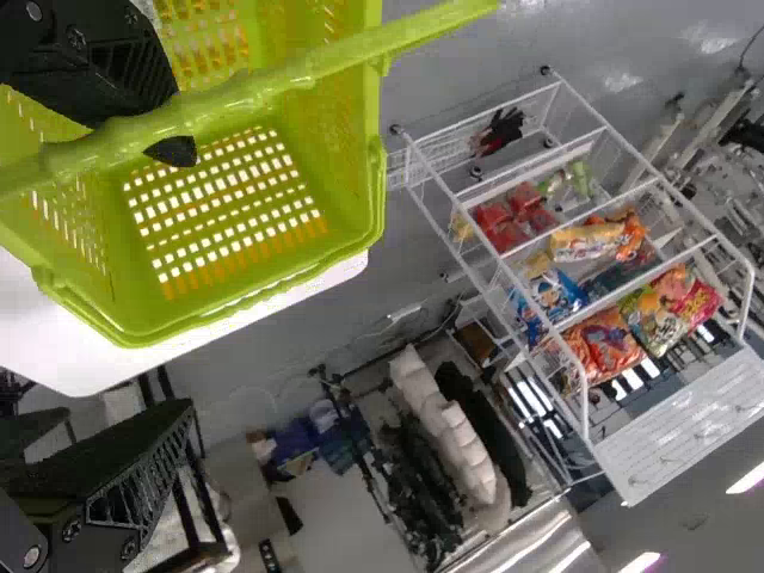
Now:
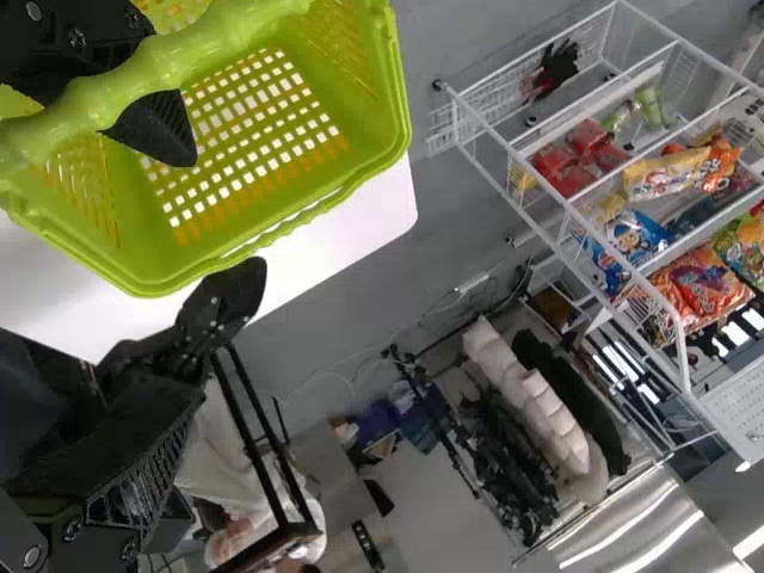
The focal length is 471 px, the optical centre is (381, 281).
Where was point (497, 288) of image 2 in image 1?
[427, 318]
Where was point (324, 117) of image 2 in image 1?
[308, 199]
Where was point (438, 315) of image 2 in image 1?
[368, 340]
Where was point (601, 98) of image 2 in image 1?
[538, 165]
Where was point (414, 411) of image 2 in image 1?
[334, 431]
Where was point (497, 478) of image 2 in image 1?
[408, 503]
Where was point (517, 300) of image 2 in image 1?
[444, 332]
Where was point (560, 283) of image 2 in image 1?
[485, 320]
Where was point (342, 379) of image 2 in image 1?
[265, 394]
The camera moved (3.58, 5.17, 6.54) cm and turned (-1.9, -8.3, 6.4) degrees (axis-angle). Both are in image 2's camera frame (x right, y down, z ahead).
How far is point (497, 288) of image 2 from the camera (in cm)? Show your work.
In image 1: (427, 318)
Lens distortion: small
Without the rotation = (427, 318) rotated by (1.9, 8.3, -6.4) degrees = (500, 294)
Parallax in y = 294 - 288 = 6 px, too small to triangulate
Estimated depth: about 353.1 cm
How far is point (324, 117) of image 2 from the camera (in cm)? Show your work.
In image 1: (308, 199)
Lens distortion: small
Without the rotation = (308, 199) rotated by (1.9, 8.3, -6.4) degrees = (367, 189)
Parallax in y = 189 - 117 = 72 px
Pixels from centre = 189 - 281 = -92 px
Depth = (focal length * move down - pixels from centre * move ahead) / parallax = (471 * 5.17 - (-92) * 6.54) / 72 = (2435.07 - (-601.68)) / 72 = 3036.75 / 72 = 42.2 cm
